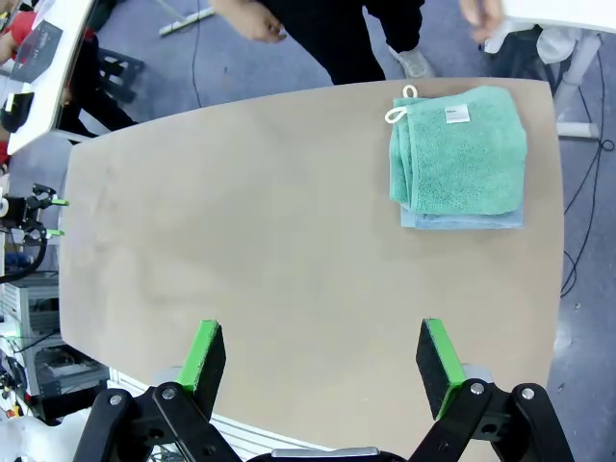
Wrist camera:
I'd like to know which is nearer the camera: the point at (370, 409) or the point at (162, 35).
the point at (370, 409)

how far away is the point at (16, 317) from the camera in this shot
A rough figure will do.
53 inches

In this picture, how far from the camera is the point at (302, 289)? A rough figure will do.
21 inches

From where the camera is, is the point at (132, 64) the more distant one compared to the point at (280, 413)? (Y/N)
Y

